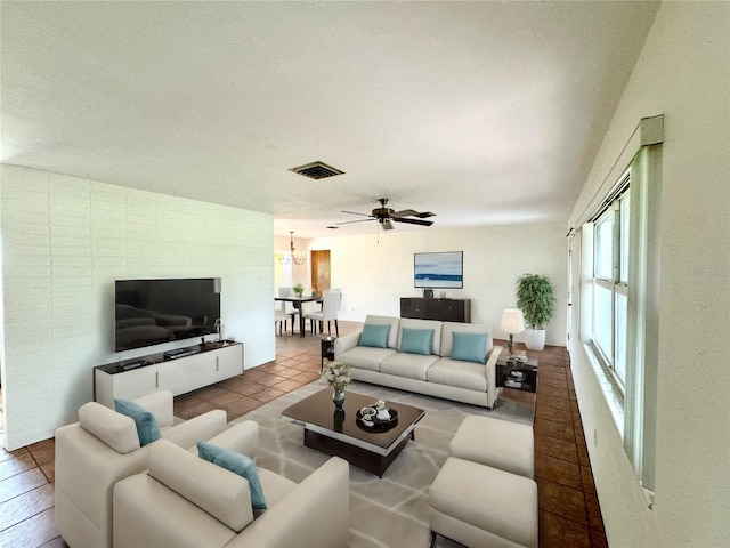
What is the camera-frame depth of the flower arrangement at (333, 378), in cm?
299.2
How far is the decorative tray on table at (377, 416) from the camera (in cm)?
274.4
